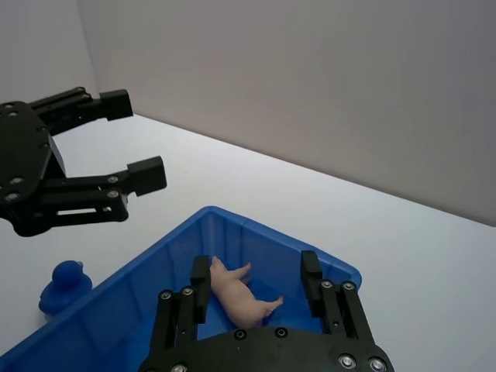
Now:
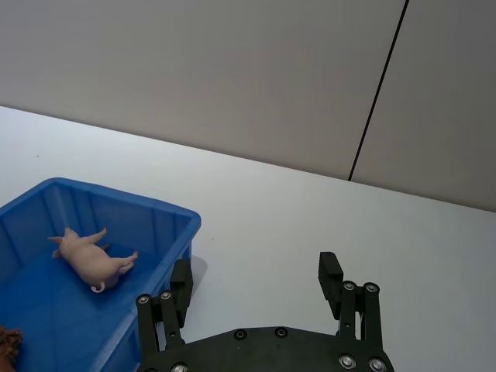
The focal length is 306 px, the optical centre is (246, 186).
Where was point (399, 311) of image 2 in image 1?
out of view
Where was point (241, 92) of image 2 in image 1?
[397, 122]
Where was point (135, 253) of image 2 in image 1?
[280, 299]
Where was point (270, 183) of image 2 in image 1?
[423, 229]
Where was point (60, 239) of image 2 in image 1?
[210, 269]
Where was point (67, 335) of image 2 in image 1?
out of view
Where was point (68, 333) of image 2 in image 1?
out of view
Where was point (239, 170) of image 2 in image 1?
[384, 208]
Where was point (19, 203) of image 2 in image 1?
[181, 230]
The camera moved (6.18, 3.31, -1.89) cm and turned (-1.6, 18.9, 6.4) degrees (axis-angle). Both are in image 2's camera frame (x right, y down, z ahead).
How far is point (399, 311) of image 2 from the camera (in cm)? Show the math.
Match in image 1: out of view, so can't triangulate
Depth by eye ≈ 31.8 cm
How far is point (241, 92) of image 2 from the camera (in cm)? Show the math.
Match in image 1: (397, 122)
Lens distortion: small
With the camera's turn undone = (397, 122) rotated by (1.6, -18.9, -6.4) degrees = (279, 110)
Shift in x = 279 − 241 = 38 px
Pixels from centre = 279 − 246 = 33 px
Depth = (focal length × move right − pixels from centre × move ahead) / shift = (306 × 6.18 − 33 × (-1.89)) / 38 = (1891.08 − (-62.37)) / 38 = 1953.45 / 38 = 51.4 cm
